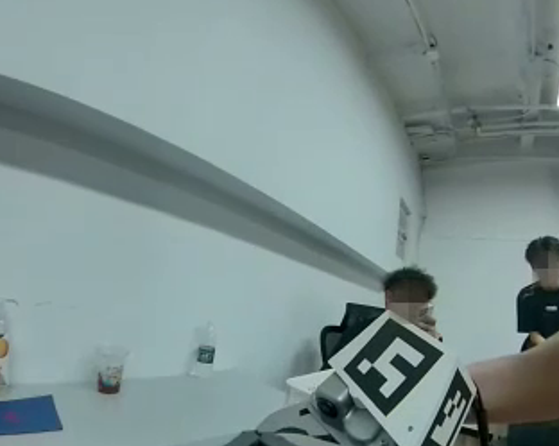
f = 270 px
Q1. How much distance separates the camera from the spot at (x=158, y=113)? In millimetres, please. Just the number.
A1. 749

Q2. quick q: the spot at (x=445, y=124) farther from cam than the spot at (x=206, y=434)? Answer yes or no.
A2. Yes.

Q3. How far away from the viewer does the spot at (x=418, y=339) sit? In millimetres, please. Just the number.
A3. 154

Q4. Need depth of the spot at (x=389, y=77) from the camera. In millimetres, please. Just the number.
A4. 2382

Q5. Give me the range from the camera to the spot at (x=146, y=76). In millimetres, please. Just the number.
A5. 727

Q6. the depth at the spot at (x=493, y=353)? In millimetres, please. Just the number.
A6. 2167

Q7. For the log: distance between the spot at (x=445, y=124) and the spot at (x=418, y=339)? In millimetres, please. Just the number.
A7. 3153

Q8. How far is the spot at (x=206, y=434) located from the spot at (x=146, y=76)? In millimetres, please. Just the number.
A8. 982

